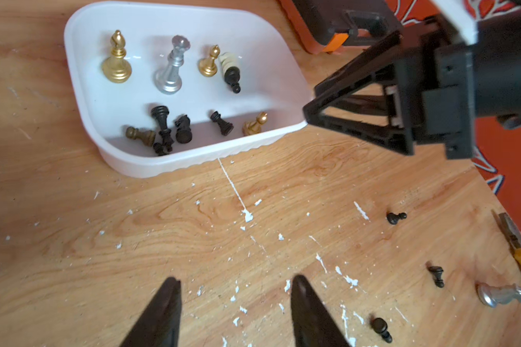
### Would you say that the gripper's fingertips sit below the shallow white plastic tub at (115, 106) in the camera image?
Yes.

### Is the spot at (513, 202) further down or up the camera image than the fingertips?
Up.

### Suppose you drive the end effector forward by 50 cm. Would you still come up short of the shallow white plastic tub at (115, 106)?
No.

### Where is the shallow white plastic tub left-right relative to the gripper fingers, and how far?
Left 12.5 cm.

